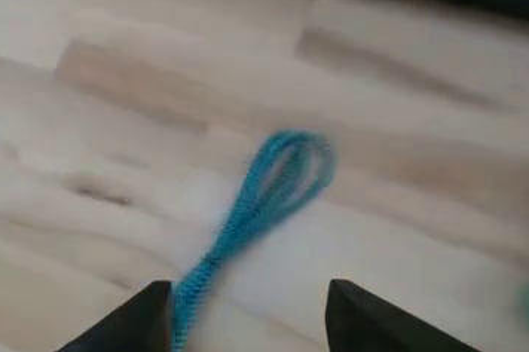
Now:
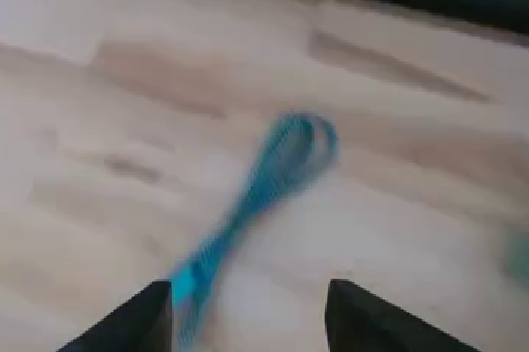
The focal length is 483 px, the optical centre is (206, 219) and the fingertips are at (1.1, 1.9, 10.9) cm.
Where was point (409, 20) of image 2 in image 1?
[416, 13]
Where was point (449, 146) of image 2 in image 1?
[457, 166]
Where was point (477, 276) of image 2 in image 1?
[484, 319]
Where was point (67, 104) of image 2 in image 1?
[31, 116]
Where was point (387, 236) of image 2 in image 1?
[385, 271]
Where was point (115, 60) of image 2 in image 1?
[85, 64]
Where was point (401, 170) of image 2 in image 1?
[403, 194]
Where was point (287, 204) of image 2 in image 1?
[275, 233]
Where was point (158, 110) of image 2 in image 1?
[131, 124]
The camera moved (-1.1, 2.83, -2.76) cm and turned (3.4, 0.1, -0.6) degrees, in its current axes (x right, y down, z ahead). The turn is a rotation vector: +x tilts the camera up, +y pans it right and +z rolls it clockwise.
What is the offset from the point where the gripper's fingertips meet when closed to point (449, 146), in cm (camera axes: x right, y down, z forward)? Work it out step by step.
Match in image 1: (457, 166)
Lens distortion: small
Corrected for the turn = (457, 166) rotated by (-3.4, -0.1, 0.6) degrees = (455, 197)
Shift in y = 197 − 146 = 51 px
Pixels from centre = 197 − 219 = -22 px
Depth = (focal length × move down − pixels from centre × move ahead) / shift = (483 × 2.83 − (-22) × (-2.76)) / 51 = (1366.89 − 60.72) / 51 = 1306.17 / 51 = 25.6 cm
Right of the camera = (x − centre x) × depth / focal length = (449 − 206) × 25.6 / 483 = 12.9 cm
Down from the camera = (y − centre y) × depth / focal length = (146 − 219) × 25.6 / 483 = -3.9 cm
From the fingertips = (right, down, depth) − fingertips = (12.9, -3.9, 25.6) − (1.1, 1.9, 10.9) = (11.8, -5.8, 14.7) cm
Between the fingers? no
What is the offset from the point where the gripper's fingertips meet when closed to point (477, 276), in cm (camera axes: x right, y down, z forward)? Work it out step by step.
Match in image 1: (484, 319)
Lens distortion: small
Corrected for the turn = (484, 319) rotated by (-3.4, -0.1, 0.6) degrees = (486, 352)
Shift in y = 352 − 276 = 76 px
Pixels from centre = 352 − 219 = 133 px
Depth = (focal length × move down − pixels from centre × move ahead) / shift = (483 × 2.83 − 133 × (-2.76)) / 76 = (1366.89 − (-367.08)) / 76 = 1733.97 / 76 = 22.8 cm
Right of the camera ≈ 12.9 cm
Down from the camera ≈ 2.8 cm
From the fingertips = (right, down, depth) − fingertips = (12.9, 2.8, 22.8) − (1.1, 1.9, 10.9) = (11.8, 0.9, 11.9) cm
Between the fingers? no
